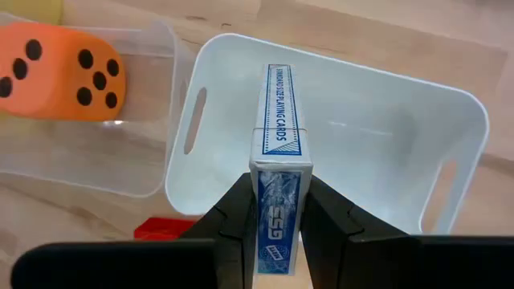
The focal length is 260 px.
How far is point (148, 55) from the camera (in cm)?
28.5
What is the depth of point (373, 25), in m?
0.240
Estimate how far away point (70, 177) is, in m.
0.313
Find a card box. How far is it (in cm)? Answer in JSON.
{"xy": [279, 169], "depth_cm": 7.9}
